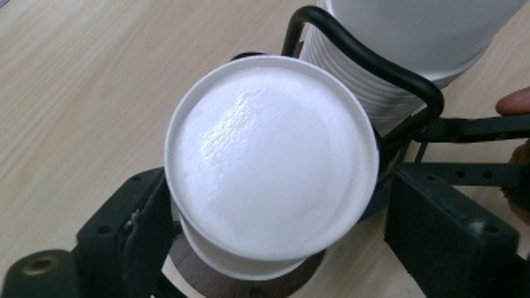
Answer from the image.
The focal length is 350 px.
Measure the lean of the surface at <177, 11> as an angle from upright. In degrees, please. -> 90°.
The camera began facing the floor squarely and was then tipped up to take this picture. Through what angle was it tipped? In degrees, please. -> 18°.
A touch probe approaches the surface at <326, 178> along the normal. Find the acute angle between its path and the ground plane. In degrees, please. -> 86°.
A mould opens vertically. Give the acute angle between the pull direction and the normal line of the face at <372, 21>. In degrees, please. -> 82°.
